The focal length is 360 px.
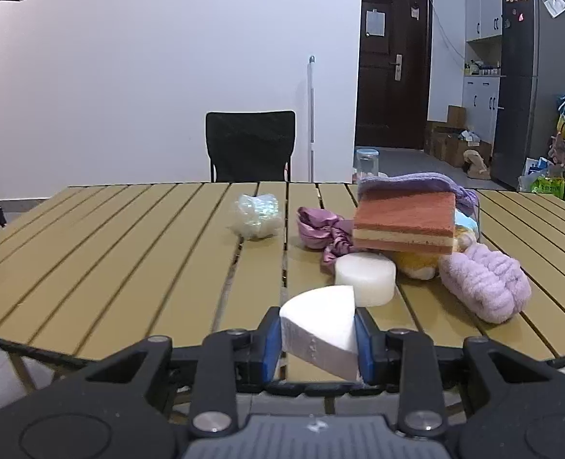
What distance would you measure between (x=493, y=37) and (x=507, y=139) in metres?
1.31

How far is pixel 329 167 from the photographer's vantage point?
1877 millimetres

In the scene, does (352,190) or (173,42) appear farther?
(173,42)

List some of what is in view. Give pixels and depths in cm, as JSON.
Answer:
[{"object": "white foam wedge", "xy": [319, 331], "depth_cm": 12.9}]

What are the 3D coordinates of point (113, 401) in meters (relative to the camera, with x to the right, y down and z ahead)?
(-0.035, 0.034, 0.061)

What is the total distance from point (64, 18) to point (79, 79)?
42.3cm

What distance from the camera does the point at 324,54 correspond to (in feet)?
5.45

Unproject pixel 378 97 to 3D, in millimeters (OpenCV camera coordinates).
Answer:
(1070, -1505, 3814)

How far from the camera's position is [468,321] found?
294mm

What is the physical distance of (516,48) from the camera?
2177 mm

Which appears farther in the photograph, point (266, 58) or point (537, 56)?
point (537, 56)

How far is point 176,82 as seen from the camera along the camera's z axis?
1725 mm

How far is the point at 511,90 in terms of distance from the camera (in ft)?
7.73

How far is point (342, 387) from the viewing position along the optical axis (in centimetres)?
23.5

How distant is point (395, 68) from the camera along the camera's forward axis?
3685 mm

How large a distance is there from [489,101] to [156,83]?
3166 millimetres

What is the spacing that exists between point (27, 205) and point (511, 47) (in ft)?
12.59

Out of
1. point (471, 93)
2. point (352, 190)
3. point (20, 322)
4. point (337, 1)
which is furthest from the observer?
point (471, 93)
